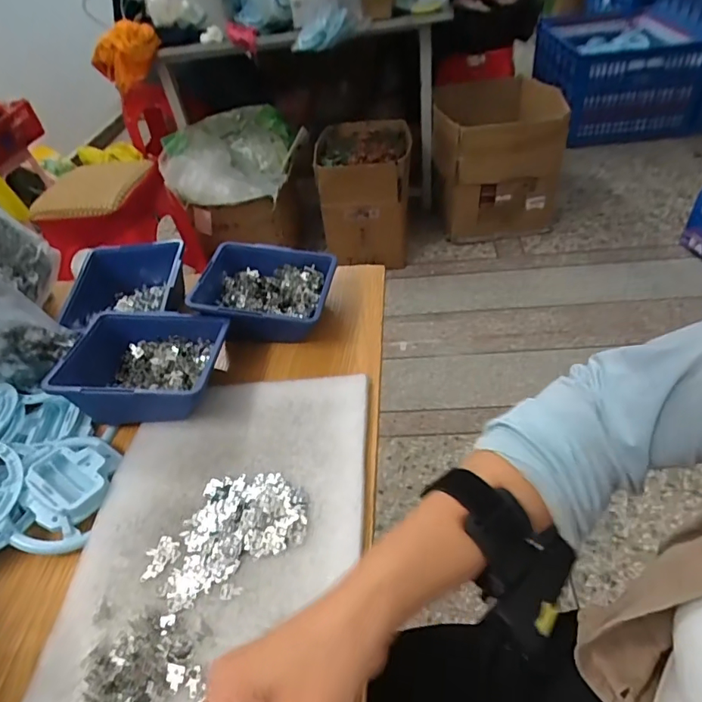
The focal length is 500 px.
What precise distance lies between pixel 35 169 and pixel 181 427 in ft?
6.390

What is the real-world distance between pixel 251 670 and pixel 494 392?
1196mm

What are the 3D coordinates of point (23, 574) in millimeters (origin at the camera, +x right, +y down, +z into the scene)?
(-249, 169, 377)

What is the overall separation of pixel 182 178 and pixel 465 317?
99.5 cm

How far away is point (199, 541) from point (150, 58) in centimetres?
164.1

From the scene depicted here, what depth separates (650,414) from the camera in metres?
0.273

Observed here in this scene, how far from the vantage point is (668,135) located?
2201 millimetres

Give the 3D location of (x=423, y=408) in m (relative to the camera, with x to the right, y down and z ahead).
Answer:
(0.196, 0.154, 1.338)

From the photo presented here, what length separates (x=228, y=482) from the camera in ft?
1.350

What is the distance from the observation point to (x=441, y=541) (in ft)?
0.896

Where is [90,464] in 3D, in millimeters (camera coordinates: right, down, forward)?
(-219, 95, 418)

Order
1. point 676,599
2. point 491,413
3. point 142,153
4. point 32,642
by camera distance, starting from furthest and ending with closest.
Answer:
point 142,153 > point 491,413 > point 32,642 > point 676,599

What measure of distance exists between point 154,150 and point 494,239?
1.518 metres

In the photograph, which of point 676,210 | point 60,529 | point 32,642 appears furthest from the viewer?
point 676,210

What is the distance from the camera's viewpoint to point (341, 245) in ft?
5.497

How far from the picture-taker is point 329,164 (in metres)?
1.548

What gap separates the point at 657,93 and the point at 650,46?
0.224 meters

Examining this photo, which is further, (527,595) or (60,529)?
(60,529)

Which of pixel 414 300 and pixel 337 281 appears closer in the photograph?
pixel 337 281

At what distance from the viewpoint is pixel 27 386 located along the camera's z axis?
1.624 feet

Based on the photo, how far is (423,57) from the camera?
4.374 feet

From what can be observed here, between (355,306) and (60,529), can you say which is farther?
(355,306)

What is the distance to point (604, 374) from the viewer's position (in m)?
0.311
